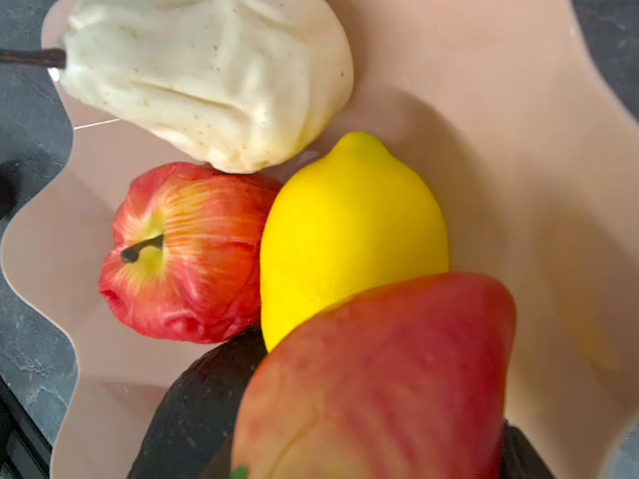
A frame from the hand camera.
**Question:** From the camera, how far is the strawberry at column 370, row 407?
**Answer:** Looks like 2.7 inches.

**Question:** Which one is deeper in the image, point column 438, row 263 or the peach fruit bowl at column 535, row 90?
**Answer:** Looks like point column 438, row 263.

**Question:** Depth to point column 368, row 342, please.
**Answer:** It's roughly 3.0 inches from the lens.

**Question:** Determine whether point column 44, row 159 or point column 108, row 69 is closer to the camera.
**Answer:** Point column 108, row 69, by the look of it.

